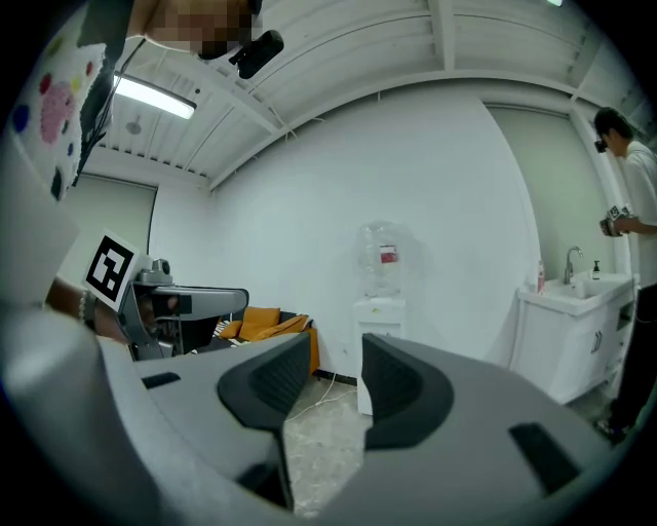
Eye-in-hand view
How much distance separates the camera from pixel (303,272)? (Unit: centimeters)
141.6 cm
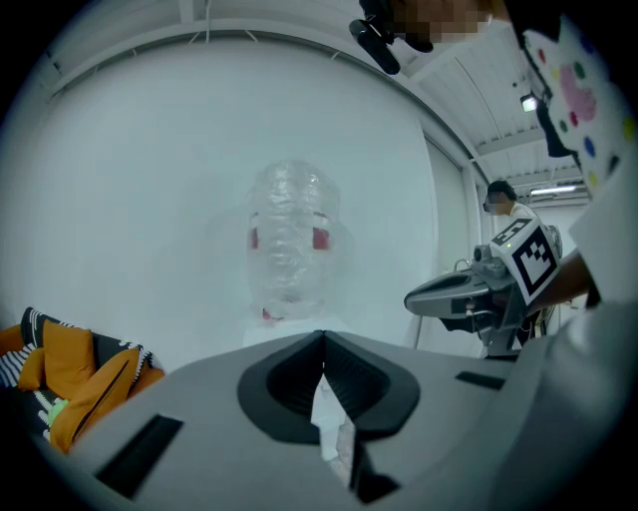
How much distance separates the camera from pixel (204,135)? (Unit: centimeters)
45.6 cm
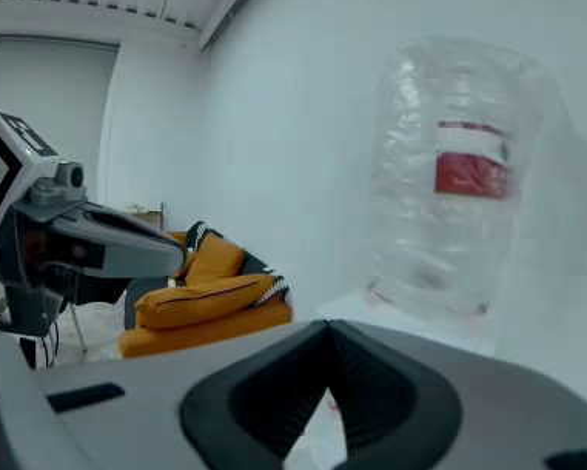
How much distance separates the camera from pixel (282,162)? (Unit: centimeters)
103.4 cm
